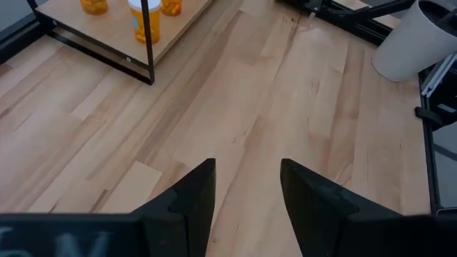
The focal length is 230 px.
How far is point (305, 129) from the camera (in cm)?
41.5
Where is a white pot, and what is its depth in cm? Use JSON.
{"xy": [413, 39], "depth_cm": 46.6}
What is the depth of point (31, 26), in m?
0.363
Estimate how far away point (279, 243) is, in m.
0.314
